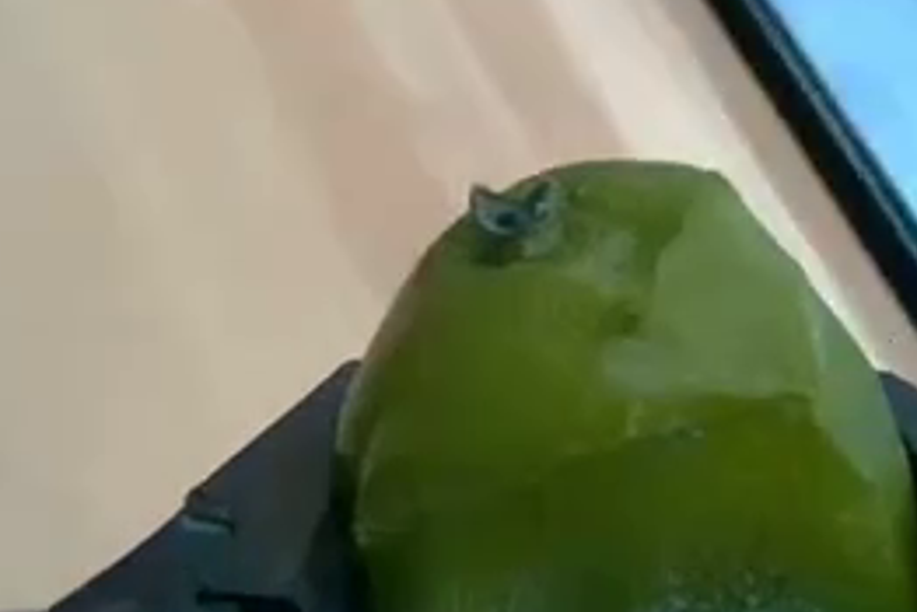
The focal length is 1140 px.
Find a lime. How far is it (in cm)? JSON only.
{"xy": [635, 522], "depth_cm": 7.2}
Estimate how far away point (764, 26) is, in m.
0.54
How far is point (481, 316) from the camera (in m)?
0.08
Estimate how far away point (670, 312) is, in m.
0.08
